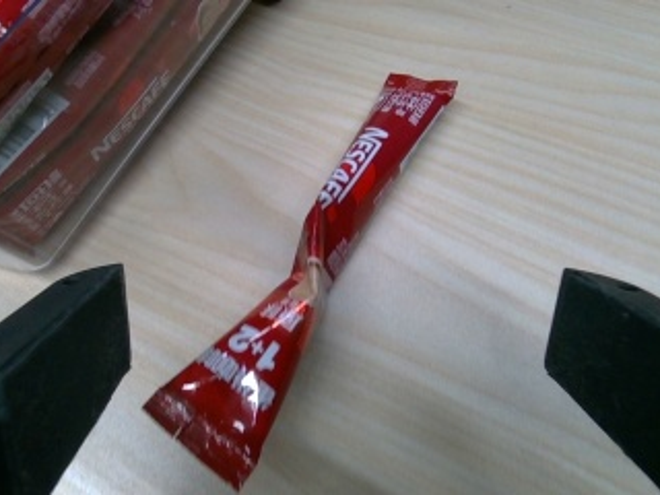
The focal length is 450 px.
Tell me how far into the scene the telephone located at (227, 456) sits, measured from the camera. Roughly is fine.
The camera can't see the telephone from here.
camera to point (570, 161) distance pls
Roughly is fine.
I'd say 16 centimetres.
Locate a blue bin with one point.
I can't see the blue bin here.
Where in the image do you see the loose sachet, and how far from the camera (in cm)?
(324, 248), 13 centimetres
